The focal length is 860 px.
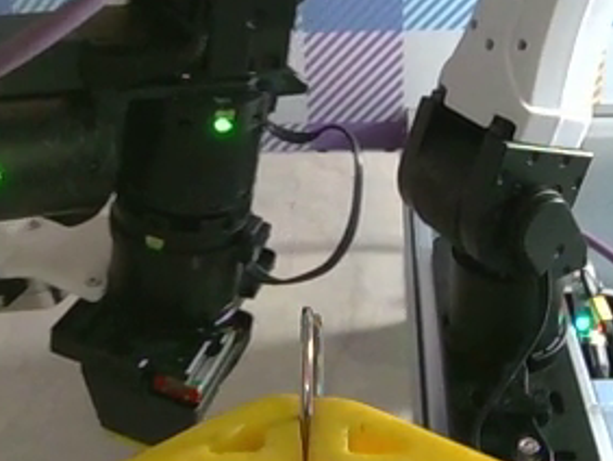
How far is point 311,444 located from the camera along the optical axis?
0.082 m

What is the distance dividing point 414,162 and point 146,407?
0.181 m

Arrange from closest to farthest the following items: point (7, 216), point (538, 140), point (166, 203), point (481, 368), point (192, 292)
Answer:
1. point (7, 216)
2. point (166, 203)
3. point (192, 292)
4. point (538, 140)
5. point (481, 368)

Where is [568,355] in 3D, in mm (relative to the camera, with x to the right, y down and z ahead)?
(144, 68, 481)

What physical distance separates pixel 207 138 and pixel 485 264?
0.591 feet

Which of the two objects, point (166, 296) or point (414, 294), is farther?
point (414, 294)

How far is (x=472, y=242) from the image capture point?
1.363 ft

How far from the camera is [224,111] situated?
0.298 metres

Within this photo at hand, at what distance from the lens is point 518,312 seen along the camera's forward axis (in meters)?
0.444

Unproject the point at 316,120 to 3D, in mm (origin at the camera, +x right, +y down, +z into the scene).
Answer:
(9, -102, 787)

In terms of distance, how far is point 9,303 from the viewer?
1.263ft

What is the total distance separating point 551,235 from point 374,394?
138mm

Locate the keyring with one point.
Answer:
[309, 359]

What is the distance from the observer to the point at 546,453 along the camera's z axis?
422 millimetres

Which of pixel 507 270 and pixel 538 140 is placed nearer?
pixel 538 140

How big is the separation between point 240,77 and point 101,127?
0.164ft

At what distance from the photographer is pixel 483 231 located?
1.348 feet

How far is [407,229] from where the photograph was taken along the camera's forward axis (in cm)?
60.6
